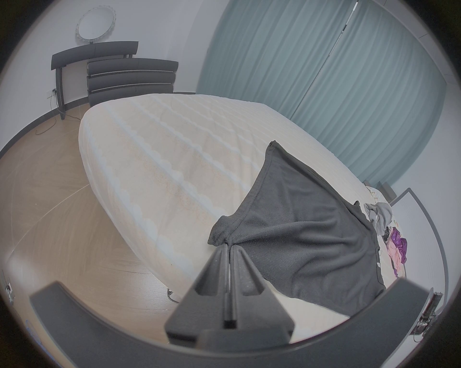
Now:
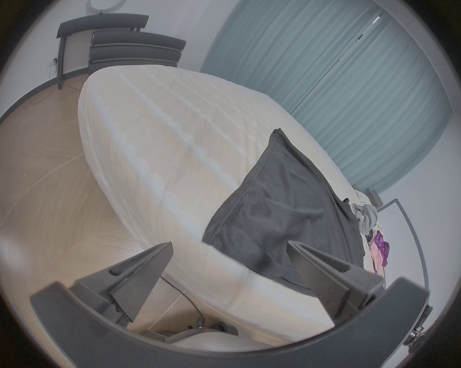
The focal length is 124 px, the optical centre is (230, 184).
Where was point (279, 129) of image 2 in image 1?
[274, 142]
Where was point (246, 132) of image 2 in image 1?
[240, 153]
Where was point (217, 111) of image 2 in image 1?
[208, 136]
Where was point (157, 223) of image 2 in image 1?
[156, 262]
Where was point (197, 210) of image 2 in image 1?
[189, 250]
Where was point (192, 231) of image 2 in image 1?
[186, 270]
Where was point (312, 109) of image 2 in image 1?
[310, 110]
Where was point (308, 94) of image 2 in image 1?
[304, 95]
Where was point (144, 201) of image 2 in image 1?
[142, 243]
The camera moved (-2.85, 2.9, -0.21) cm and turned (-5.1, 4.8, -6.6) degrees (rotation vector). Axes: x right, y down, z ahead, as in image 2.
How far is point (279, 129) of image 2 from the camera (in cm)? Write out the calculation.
Same point in image 1: (274, 142)
Lens distortion: too large to triangulate
Depth ≈ 34.6 cm
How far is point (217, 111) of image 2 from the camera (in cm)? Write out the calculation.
Same point in image 1: (208, 136)
Lens distortion: too large to triangulate
Depth ≈ 26.7 cm
